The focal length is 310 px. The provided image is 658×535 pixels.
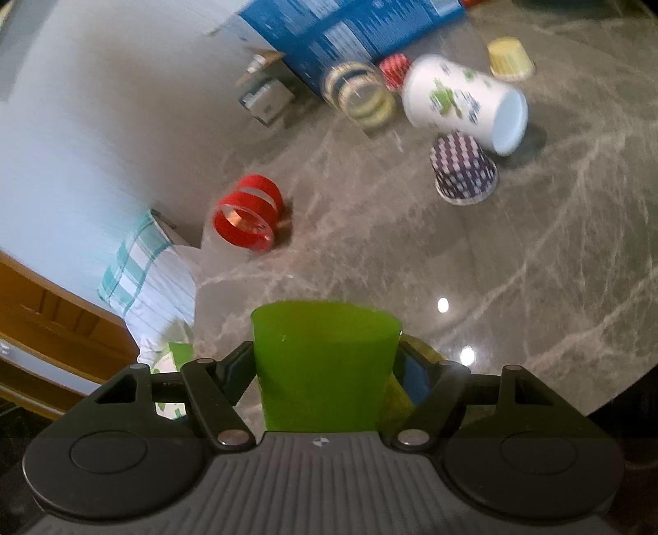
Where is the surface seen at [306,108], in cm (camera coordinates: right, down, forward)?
(-3.4, -29.1, 47.9)

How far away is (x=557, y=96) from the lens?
0.17m

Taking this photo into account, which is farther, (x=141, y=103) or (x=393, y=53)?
(x=141, y=103)

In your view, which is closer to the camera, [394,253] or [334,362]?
[334,362]

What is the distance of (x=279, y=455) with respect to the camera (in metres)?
0.05

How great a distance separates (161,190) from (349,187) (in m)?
0.70

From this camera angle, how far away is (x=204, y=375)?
8.8 centimetres

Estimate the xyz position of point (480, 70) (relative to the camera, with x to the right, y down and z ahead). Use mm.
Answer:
(169, -225, 248)

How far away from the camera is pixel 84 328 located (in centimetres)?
140.4

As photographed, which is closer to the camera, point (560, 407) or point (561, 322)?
point (560, 407)

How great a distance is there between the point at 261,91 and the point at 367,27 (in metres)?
0.25

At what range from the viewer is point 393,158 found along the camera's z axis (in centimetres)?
27.3

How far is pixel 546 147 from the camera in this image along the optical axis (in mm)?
170

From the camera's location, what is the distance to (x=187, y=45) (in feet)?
1.64

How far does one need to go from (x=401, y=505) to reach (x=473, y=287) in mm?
158

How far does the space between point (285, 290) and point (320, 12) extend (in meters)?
0.41

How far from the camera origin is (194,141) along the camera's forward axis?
688 mm
